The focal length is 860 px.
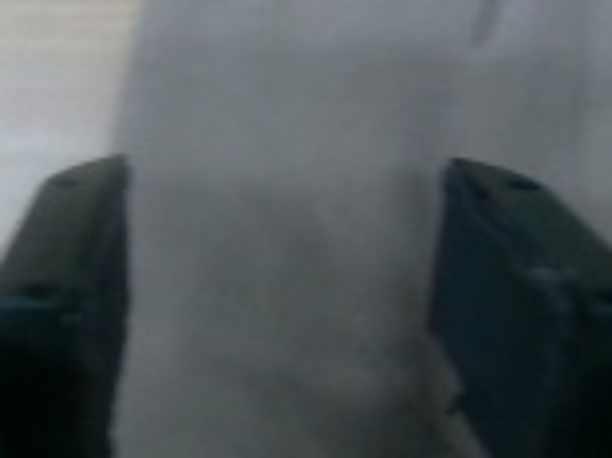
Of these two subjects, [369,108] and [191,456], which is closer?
[191,456]

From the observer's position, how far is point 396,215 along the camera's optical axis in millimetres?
124

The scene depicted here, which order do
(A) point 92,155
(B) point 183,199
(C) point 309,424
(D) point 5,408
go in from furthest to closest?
(A) point 92,155 → (B) point 183,199 → (C) point 309,424 → (D) point 5,408

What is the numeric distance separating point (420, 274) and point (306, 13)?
0.054 meters

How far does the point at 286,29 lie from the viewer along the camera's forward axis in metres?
0.147

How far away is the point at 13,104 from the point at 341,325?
0.080 metres

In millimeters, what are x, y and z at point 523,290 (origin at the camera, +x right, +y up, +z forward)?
(20, -6, 82)

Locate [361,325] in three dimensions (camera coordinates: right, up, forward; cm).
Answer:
(0.7, -1.2, 11.4)

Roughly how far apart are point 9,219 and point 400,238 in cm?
6.9

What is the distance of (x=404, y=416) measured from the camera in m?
0.106

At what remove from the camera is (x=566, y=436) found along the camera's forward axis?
0.079m

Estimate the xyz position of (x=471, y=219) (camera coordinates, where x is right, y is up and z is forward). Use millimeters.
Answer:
(17, 1, 93)

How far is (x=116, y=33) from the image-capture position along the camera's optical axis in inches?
6.28

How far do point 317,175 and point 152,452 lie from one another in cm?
4.6

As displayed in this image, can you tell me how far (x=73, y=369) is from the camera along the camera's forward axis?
2.87 inches

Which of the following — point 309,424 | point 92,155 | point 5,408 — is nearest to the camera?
point 5,408

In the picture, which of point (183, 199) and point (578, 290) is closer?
point (578, 290)

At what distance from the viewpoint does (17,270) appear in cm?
7.6

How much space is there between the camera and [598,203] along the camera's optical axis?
0.448 ft

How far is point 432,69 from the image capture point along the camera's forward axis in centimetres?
13.7

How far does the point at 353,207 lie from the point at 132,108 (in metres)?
0.048

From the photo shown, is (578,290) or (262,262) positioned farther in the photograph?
(262,262)

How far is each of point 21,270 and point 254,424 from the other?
0.137 ft
